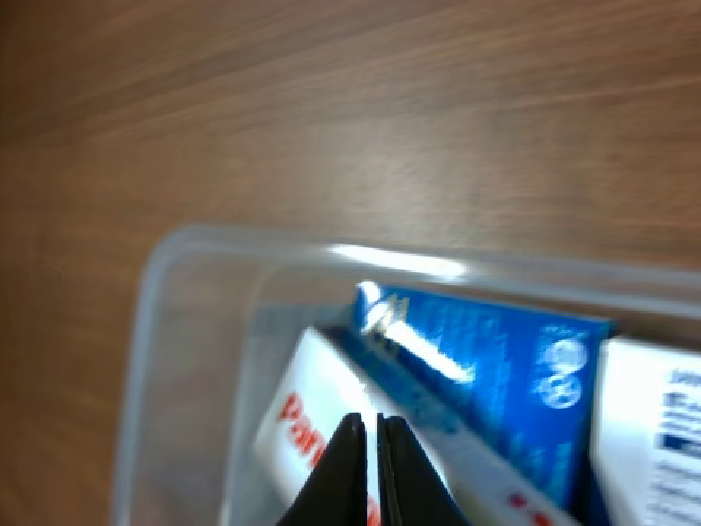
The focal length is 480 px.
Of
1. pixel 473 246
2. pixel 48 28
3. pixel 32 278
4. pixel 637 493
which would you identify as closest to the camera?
pixel 637 493

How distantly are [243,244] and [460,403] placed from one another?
158 mm

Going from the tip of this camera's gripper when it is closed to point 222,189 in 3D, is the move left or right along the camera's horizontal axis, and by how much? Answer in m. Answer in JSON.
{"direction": "left", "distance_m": 0.078}

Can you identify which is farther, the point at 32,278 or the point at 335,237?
the point at 32,278

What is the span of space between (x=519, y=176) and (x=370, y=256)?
0.072m

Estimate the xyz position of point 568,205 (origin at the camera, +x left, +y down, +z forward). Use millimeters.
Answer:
(-77, -20, 162)

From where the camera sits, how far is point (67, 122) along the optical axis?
0.394 metres

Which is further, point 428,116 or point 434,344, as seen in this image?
point 428,116

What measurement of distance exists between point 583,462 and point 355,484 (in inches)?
3.33

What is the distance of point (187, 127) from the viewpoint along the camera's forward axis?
298 mm

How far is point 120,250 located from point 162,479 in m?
0.150

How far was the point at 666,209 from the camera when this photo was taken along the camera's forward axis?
0.472 feet

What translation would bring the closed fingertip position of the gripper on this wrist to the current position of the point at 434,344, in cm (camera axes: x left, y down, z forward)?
(-2.1, -0.9, 5.5)

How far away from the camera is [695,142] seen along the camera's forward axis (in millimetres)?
141

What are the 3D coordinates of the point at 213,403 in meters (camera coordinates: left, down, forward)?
(0.074, 0.077, 0.263)

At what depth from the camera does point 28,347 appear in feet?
1.324

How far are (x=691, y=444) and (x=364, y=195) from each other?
0.152 meters

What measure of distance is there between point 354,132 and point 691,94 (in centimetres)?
13.3

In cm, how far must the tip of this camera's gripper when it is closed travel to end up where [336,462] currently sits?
2.6

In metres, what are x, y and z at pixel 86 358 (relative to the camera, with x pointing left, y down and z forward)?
(0.185, 0.067, 0.346)

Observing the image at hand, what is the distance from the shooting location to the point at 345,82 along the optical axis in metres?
0.227

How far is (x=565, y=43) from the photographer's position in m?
0.167

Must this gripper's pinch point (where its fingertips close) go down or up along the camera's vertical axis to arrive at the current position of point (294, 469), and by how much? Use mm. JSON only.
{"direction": "down", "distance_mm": 26}

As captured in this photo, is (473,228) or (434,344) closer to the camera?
(434,344)

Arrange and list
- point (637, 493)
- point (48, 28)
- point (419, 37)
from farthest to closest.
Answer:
point (48, 28)
point (419, 37)
point (637, 493)

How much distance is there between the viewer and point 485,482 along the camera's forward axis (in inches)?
4.52

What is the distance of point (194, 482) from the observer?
268 mm
